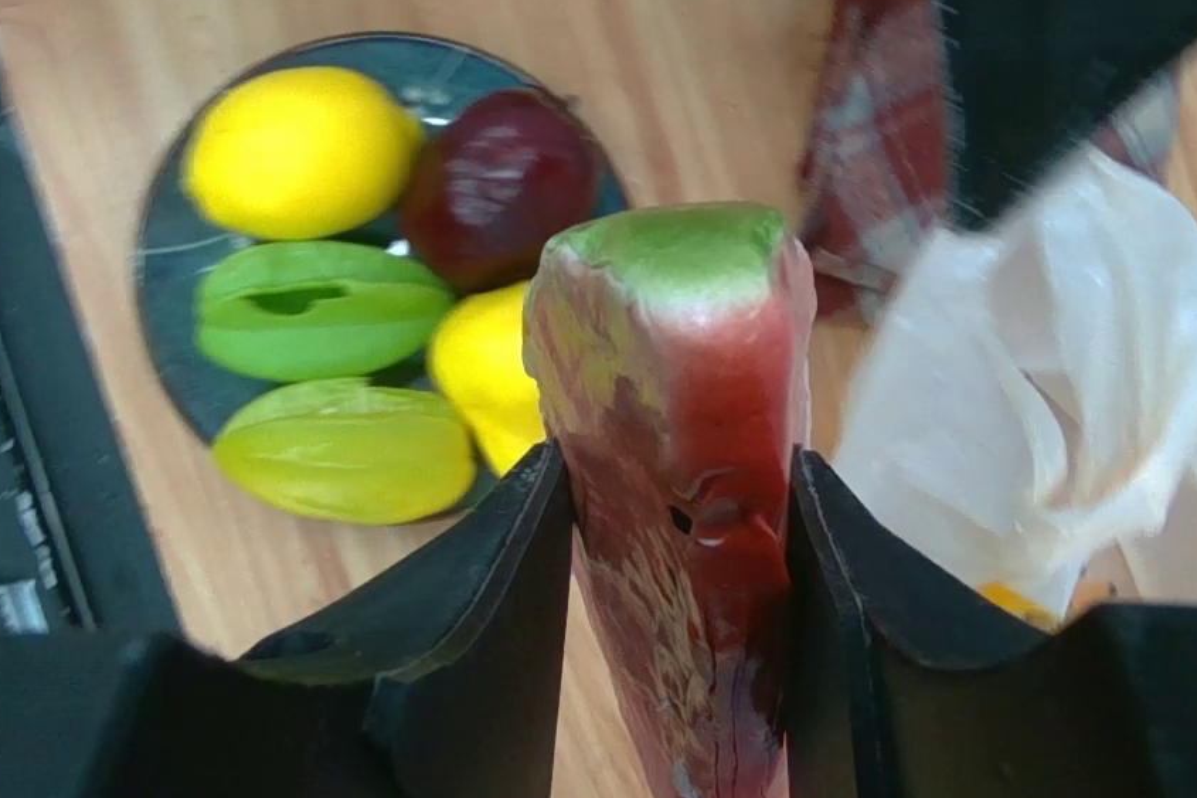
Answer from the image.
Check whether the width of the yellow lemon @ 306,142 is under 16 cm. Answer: yep
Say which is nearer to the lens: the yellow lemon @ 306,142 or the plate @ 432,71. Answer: Comparing the yellow lemon @ 306,142 with the plate @ 432,71, the nearer to the camera is the yellow lemon.
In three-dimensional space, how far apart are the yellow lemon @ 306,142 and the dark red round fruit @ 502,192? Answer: A string stretched from the yellow lemon @ 306,142 to the dark red round fruit @ 502,192 would measure 7.5 cm.
